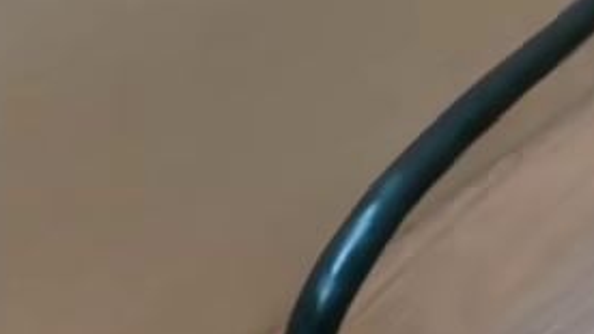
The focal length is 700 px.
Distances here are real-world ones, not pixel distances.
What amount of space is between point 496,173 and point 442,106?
0.222ft

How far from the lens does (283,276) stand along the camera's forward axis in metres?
0.460

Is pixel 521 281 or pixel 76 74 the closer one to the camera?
pixel 76 74

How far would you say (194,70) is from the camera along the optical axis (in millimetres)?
368

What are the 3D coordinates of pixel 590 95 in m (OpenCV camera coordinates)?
(0.190, -0.046, 0.455)

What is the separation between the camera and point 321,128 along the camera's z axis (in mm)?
410

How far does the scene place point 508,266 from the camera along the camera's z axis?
41.4 centimetres

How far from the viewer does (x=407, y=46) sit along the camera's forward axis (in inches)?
15.71

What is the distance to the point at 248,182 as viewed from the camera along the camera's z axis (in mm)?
414

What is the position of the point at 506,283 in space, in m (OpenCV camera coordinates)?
(0.121, 0.067, 0.407)

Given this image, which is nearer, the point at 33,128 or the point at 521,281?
the point at 33,128

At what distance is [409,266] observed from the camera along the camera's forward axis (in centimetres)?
45.3

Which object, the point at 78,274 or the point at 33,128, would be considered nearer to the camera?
the point at 33,128

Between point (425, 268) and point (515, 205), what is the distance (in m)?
0.068

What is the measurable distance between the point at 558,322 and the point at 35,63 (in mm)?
302

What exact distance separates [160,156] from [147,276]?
0.279 ft

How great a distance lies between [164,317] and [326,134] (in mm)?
159

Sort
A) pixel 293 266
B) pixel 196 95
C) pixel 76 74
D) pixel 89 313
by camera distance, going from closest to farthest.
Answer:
pixel 76 74, pixel 196 95, pixel 89 313, pixel 293 266

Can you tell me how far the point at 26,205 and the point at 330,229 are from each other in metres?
0.184

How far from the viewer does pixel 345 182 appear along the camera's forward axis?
0.435m

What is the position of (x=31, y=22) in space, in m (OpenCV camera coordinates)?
(-0.127, -0.069, 0.331)

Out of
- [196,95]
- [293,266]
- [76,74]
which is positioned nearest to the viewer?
[76,74]

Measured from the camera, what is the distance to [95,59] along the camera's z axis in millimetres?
349
